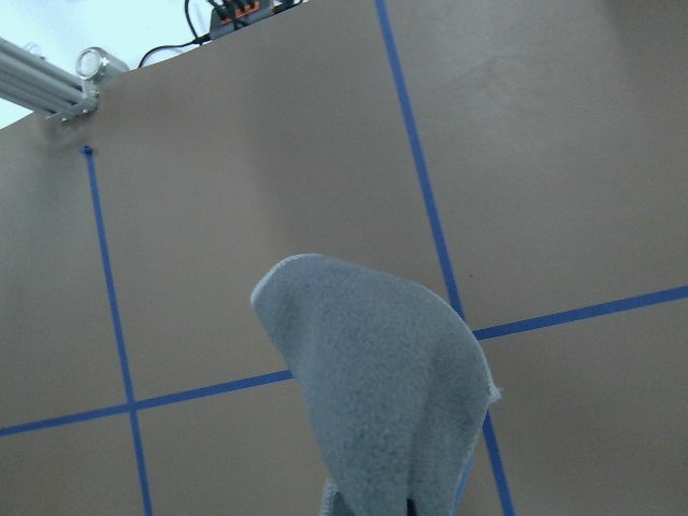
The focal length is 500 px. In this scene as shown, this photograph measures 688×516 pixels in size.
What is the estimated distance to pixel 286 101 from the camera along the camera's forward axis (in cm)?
55.6

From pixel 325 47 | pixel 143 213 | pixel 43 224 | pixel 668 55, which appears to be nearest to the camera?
pixel 668 55

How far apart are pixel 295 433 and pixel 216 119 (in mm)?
364

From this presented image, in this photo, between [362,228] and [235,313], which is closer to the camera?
[362,228]

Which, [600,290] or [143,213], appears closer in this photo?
[600,290]

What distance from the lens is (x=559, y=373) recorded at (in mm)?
455

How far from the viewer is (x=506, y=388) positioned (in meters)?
0.468

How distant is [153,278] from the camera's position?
0.589 m

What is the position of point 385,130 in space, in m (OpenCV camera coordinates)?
(0.042, -0.132, 0.521)

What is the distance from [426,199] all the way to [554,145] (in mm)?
129

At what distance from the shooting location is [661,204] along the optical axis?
0.442m

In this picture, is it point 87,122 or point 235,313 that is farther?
point 87,122

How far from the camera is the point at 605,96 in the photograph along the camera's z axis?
46.2cm

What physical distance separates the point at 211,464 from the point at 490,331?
0.336 meters

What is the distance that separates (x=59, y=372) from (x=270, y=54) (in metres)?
0.465

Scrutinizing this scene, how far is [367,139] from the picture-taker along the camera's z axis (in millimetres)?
526

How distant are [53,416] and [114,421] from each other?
0.093m

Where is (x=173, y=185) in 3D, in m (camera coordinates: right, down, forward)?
(-0.204, -0.084, 0.590)

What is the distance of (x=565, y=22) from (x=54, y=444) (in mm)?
745

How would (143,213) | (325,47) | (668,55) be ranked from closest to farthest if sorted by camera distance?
1. (668,55)
2. (325,47)
3. (143,213)

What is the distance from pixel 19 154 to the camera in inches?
26.05

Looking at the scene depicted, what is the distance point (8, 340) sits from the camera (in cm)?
64.5

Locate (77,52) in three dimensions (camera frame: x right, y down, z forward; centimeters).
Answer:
(-41.5, -31.7, 76.9)
